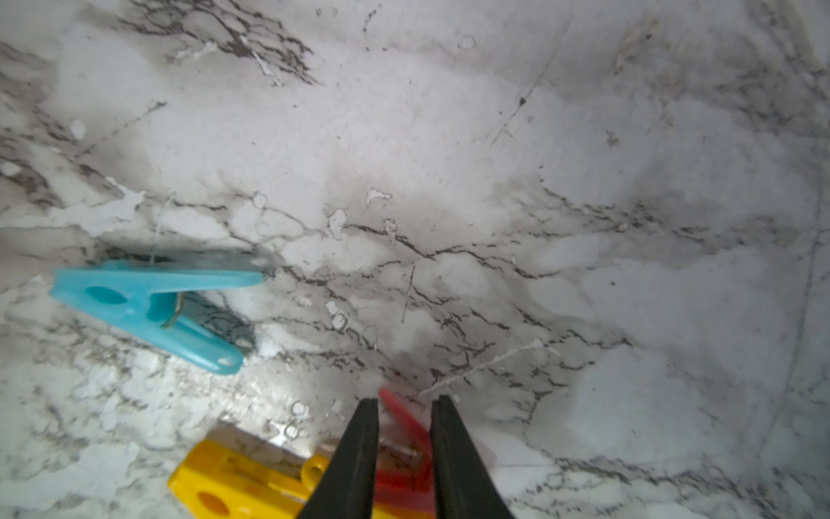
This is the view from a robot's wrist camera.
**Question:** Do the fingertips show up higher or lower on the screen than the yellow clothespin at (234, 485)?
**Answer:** higher

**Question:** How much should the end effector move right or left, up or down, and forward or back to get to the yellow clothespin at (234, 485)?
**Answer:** left 54 millimeters, then down 15 millimeters, then back 11 millimeters

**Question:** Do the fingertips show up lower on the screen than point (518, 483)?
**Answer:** no

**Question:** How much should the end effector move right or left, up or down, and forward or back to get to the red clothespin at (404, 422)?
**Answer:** left 1 millimeter, then down 12 millimeters, then forward 7 millimeters

